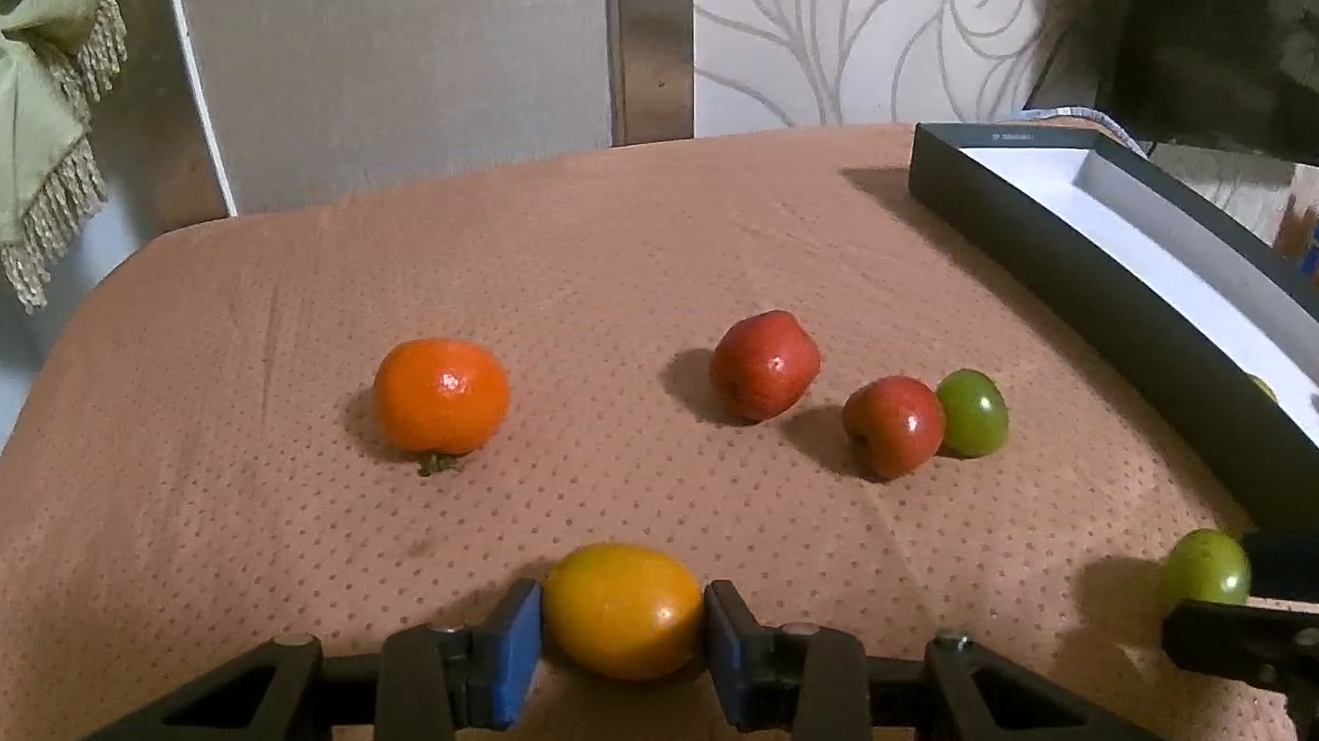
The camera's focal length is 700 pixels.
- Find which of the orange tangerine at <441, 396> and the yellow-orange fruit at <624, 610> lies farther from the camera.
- The orange tangerine
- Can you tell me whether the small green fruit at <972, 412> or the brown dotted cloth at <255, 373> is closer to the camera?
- The small green fruit
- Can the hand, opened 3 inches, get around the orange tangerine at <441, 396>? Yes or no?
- Yes
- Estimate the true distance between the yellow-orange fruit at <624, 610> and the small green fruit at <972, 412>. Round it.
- 13 centimetres
